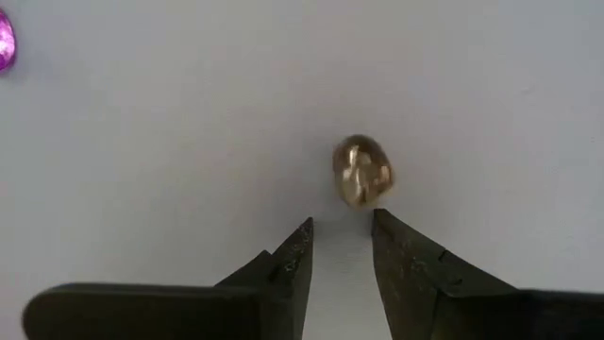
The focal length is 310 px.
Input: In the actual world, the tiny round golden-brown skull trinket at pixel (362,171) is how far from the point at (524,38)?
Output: 2.9 inches
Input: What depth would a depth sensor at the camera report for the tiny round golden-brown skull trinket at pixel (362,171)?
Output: 3.7 inches
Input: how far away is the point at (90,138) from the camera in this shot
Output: 3.9 inches
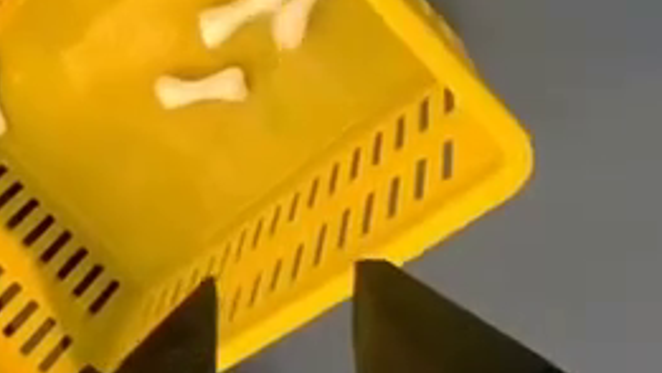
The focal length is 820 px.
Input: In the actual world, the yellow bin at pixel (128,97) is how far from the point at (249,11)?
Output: 1.8 inches
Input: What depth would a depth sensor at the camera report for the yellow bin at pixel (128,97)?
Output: 8.6 inches
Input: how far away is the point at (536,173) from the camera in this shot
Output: 8.2 inches
